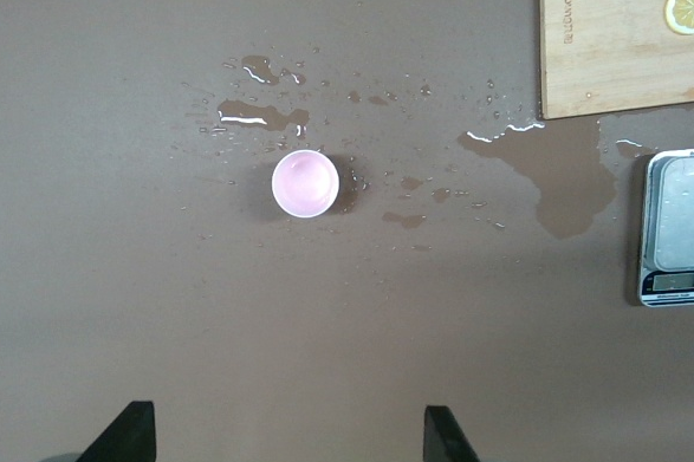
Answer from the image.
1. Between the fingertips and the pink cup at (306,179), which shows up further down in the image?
the fingertips
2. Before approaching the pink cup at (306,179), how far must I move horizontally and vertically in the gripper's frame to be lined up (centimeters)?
left 0.5 centimeters, then up 12.1 centimeters
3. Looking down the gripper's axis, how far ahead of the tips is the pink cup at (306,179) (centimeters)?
about 38.3 centimeters
